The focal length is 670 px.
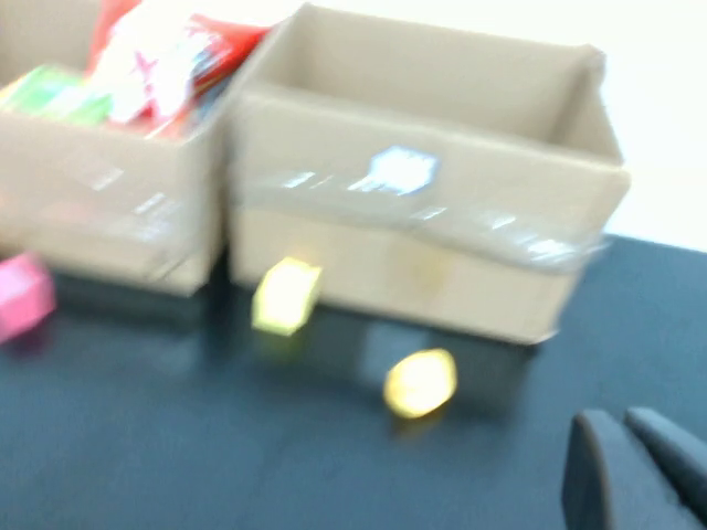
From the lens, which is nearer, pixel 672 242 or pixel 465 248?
pixel 465 248

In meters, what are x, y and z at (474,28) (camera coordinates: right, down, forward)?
(0.111, -0.227, 0.608)

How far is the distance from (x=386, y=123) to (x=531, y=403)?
0.823 ft

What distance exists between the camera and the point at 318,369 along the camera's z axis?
54.0cm

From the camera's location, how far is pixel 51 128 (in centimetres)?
48.8

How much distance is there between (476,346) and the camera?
1.893 ft

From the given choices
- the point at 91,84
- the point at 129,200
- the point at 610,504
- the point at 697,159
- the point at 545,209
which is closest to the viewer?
the point at 610,504

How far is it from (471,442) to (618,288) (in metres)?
0.250

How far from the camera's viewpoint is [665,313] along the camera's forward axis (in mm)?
633

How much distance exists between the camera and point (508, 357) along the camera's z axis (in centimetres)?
57.1

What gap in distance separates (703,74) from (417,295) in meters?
0.342

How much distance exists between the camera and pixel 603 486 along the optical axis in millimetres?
92

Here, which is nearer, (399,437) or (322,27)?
(399,437)

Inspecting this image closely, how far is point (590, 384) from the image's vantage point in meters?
0.558

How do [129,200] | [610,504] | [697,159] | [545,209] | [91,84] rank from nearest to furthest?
[610,504] < [545,209] < [129,200] < [91,84] < [697,159]

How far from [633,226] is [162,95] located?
50.7cm

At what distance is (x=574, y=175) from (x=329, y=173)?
17.2 centimetres

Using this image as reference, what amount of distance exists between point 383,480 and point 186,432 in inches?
5.74

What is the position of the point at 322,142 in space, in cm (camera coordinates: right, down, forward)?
(-2.1, -9.8, 47.9)

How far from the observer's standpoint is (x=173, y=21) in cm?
58.7

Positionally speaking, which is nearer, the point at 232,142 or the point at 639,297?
the point at 232,142

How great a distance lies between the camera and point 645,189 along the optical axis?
70.7 centimetres

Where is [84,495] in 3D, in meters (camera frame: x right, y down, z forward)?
(-0.175, 0.141, 0.442)
